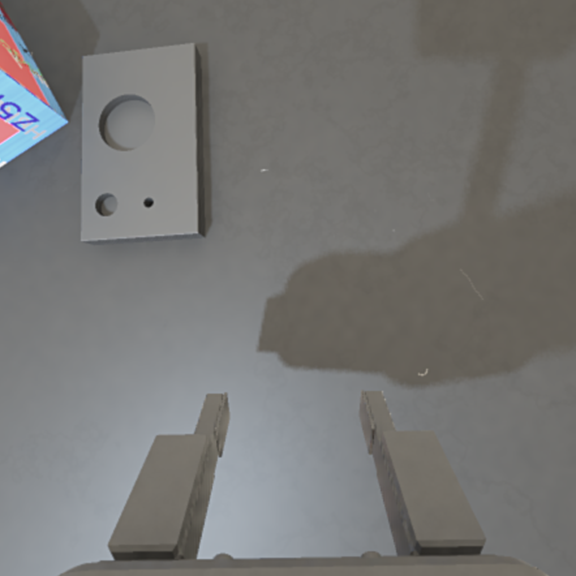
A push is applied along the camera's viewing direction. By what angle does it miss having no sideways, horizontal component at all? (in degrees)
8°.
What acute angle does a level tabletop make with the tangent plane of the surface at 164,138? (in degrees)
0°.
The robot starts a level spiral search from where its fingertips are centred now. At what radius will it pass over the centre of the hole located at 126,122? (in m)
0.18m.
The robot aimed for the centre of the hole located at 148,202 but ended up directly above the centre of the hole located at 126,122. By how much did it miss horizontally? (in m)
0.05m.
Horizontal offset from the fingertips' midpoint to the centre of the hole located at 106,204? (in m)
0.15m.
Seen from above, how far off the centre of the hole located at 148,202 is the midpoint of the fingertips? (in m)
0.13m.
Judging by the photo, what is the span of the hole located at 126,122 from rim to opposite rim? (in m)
0.03m.
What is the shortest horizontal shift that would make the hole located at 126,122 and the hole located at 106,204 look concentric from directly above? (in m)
0.05m.
